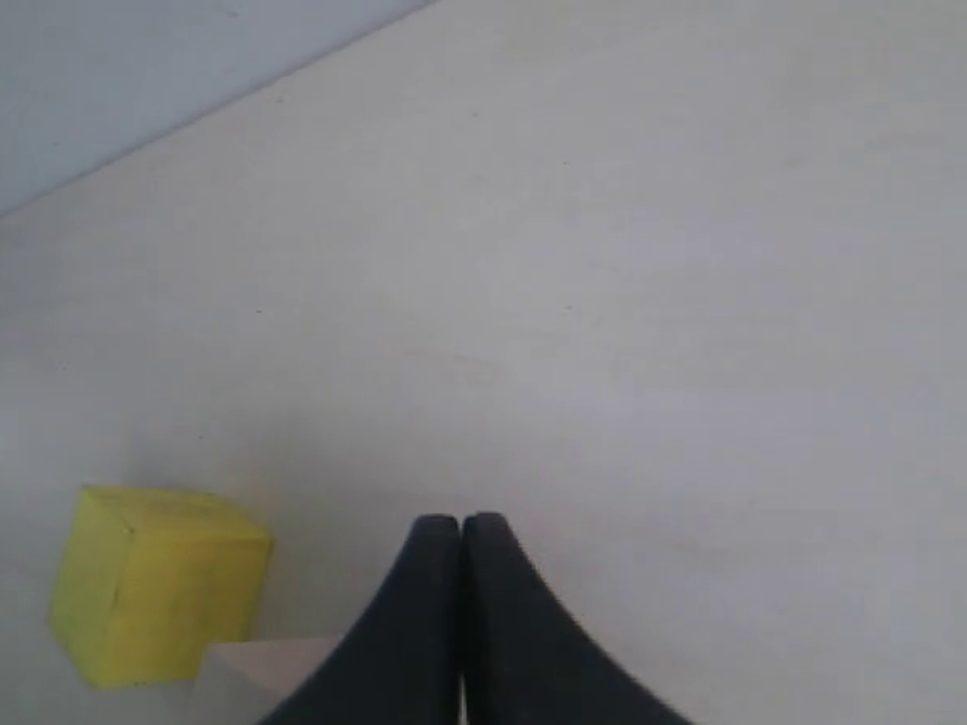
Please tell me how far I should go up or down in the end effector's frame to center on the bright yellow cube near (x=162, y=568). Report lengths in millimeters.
109 mm down.
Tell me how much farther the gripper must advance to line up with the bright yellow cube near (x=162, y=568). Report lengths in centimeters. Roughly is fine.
About 16 cm.
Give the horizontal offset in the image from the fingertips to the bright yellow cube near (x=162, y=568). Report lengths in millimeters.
110 mm to the left.
